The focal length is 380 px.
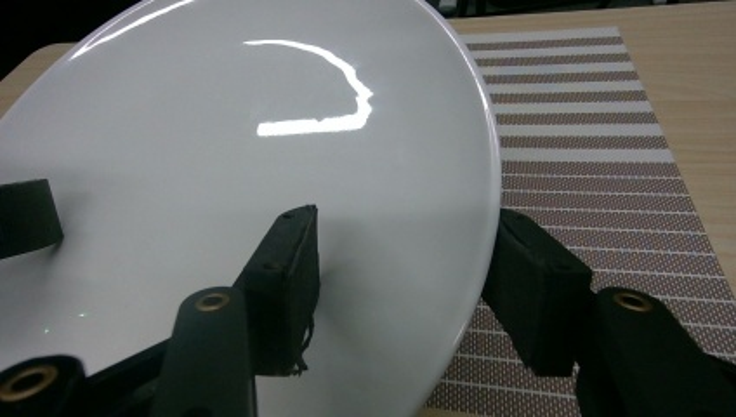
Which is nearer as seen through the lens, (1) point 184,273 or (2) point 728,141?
(1) point 184,273

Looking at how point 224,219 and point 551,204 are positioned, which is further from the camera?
point 551,204

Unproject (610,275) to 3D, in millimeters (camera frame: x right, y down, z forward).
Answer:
(127, 35, 196)

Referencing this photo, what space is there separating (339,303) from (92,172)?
0.12 m

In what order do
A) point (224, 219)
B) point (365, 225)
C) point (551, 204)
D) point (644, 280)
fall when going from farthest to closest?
point (551, 204), point (644, 280), point (224, 219), point (365, 225)

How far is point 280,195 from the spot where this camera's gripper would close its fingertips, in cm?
3.9

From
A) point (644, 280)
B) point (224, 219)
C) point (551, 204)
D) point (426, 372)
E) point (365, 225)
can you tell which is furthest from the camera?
point (551, 204)

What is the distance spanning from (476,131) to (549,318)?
0.152 feet

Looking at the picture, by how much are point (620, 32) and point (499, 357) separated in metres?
0.29

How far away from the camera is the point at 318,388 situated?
0.09 meters

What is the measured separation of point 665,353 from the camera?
55 mm

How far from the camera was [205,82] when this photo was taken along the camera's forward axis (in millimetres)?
154

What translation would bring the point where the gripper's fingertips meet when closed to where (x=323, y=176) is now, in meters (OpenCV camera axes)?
(-0.022, -0.016, 0.003)

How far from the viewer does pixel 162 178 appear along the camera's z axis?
0.14 metres

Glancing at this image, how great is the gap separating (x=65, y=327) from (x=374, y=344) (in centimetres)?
9.5

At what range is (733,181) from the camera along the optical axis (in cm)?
21.7

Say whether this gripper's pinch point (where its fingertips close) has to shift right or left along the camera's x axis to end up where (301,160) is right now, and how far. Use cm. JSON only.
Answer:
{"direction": "left", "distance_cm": 3.0}

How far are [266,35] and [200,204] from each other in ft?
0.24

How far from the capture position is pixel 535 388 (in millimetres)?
172

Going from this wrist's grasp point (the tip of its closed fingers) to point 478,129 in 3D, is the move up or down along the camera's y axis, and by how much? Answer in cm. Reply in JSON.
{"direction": "up", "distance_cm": 2.6}

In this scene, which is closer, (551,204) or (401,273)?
(401,273)

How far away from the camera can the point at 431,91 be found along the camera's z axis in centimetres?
10.3

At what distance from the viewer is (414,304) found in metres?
0.09

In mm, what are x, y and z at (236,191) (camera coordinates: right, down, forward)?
(-44, -5, 128)

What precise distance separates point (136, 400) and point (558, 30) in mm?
377

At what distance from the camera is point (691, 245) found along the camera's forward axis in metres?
0.20

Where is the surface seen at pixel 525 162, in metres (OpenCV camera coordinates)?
(0.103, -0.030, 0.246)
